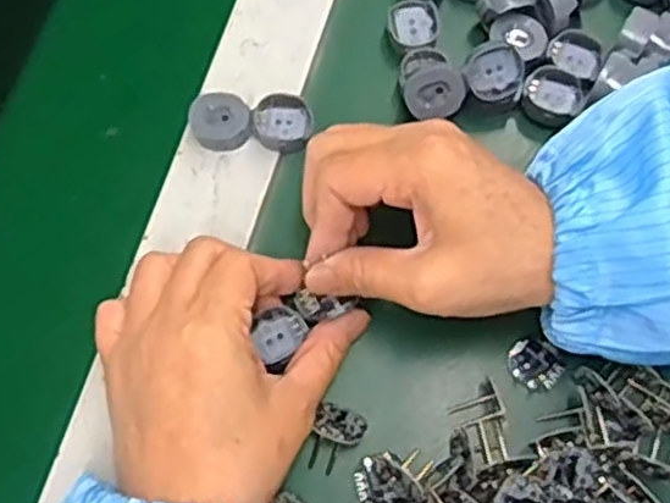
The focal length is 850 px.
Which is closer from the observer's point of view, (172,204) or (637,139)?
(637,139)

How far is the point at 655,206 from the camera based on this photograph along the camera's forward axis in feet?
1.002

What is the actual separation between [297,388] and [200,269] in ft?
0.207

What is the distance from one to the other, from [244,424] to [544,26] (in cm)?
24.6

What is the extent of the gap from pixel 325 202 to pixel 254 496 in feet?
0.387

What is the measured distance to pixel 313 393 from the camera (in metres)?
0.353

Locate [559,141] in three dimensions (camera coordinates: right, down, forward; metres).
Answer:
(0.094, -0.046, 0.353)

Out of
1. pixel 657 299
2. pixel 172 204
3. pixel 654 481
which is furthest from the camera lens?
pixel 172 204

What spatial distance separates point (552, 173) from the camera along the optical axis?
342mm

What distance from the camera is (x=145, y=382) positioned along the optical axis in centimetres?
33.2

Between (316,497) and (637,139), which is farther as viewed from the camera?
(316,497)

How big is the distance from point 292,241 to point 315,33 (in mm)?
116

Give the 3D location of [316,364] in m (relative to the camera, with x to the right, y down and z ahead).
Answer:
(-0.008, 0.047, 0.359)

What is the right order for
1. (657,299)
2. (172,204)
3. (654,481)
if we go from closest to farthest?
(657,299), (654,481), (172,204)

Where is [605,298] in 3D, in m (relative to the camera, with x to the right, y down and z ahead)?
(0.103, 0.018, 0.320)

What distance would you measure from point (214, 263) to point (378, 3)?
17.4cm

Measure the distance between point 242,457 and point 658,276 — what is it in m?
0.167

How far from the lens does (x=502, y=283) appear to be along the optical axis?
327 mm

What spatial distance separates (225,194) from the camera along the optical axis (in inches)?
16.20

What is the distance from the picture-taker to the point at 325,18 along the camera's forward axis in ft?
1.450

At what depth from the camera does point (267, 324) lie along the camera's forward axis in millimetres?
378

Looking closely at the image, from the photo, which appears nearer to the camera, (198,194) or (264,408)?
(264,408)

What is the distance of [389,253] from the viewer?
34.6 centimetres
